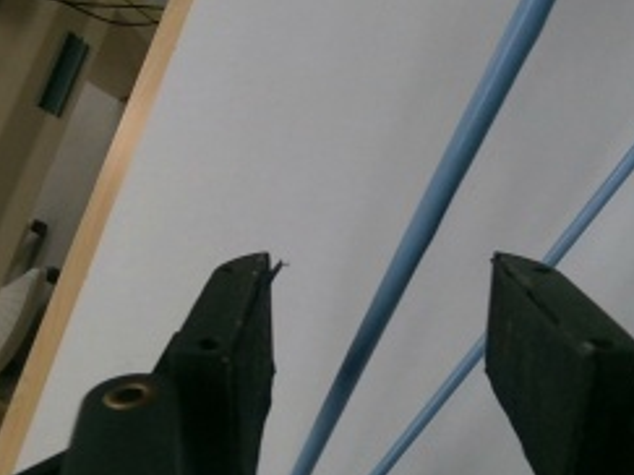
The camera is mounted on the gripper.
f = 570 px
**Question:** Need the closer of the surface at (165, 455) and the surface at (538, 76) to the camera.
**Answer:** The surface at (165, 455)

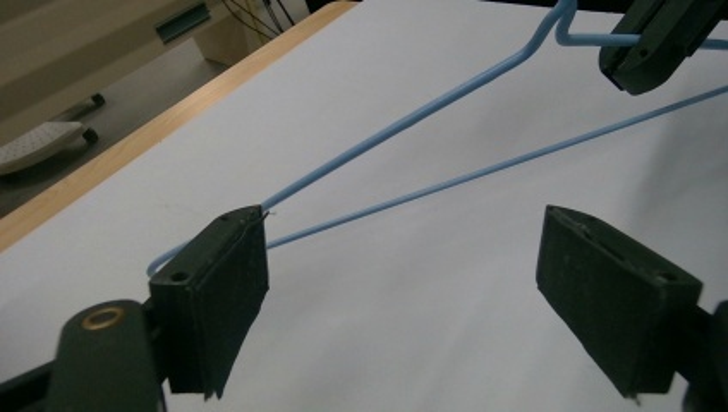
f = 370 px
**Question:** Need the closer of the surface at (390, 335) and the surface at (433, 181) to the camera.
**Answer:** The surface at (390, 335)

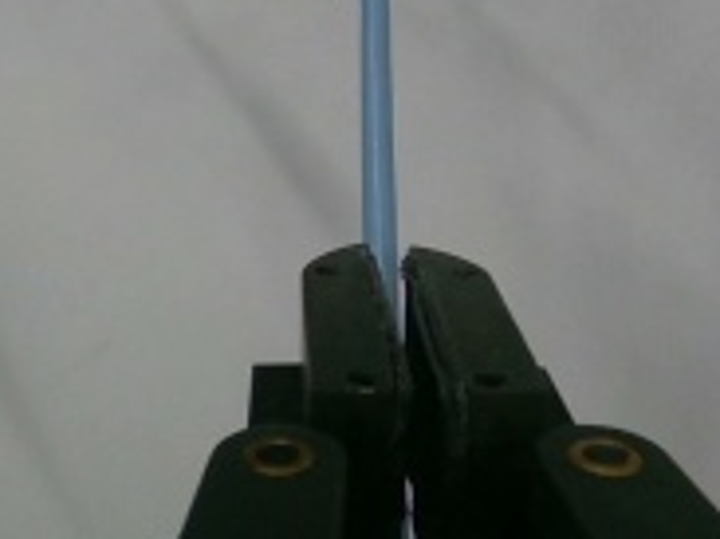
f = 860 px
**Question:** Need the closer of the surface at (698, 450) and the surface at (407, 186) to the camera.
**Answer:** The surface at (698, 450)

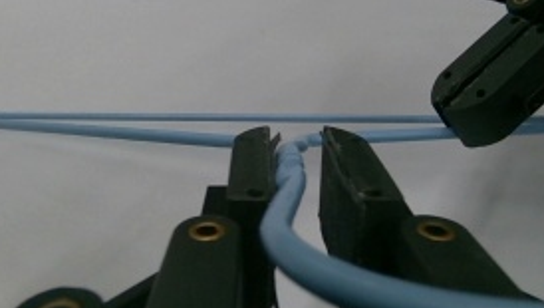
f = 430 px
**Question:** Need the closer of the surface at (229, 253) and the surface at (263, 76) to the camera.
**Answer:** The surface at (229, 253)

